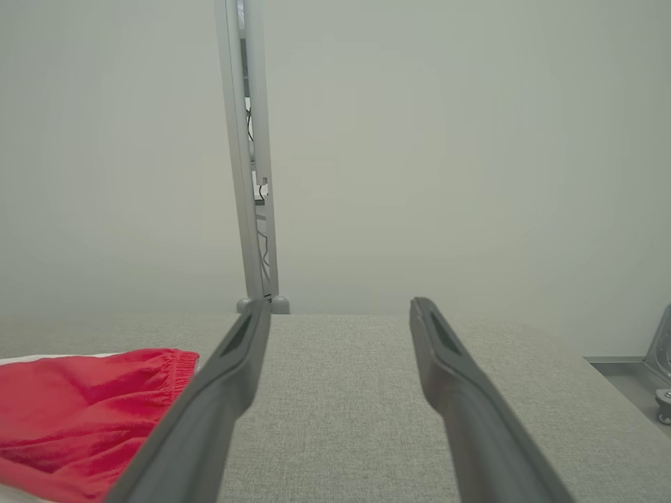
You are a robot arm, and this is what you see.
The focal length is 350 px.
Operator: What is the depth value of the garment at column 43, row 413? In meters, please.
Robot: about 0.254 meters
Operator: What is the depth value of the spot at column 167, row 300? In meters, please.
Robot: about 0.751 meters
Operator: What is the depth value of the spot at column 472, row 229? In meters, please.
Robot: about 0.724 meters
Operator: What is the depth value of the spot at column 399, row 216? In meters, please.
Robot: about 0.719 meters
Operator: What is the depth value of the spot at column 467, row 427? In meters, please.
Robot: about 0.066 meters
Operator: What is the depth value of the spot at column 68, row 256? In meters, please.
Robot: about 0.718 meters
